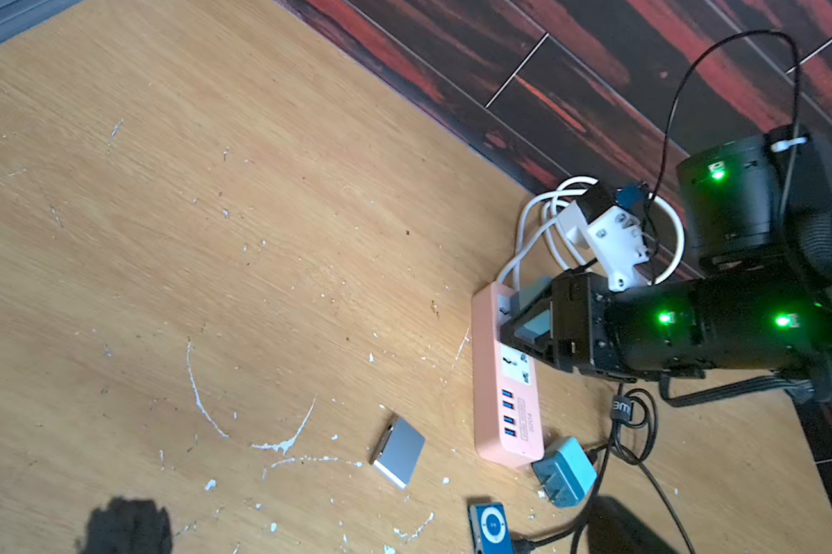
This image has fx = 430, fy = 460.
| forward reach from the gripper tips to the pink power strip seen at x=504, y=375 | 237 millimetres |
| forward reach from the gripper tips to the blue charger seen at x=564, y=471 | 191 millimetres |
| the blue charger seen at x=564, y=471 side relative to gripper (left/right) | Right |
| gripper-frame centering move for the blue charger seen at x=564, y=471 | 165 millimetres to the right, 212 millimetres down |
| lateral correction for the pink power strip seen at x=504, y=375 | Right |
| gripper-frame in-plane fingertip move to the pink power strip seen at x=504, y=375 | 119 millimetres to the right, 155 millimetres down |
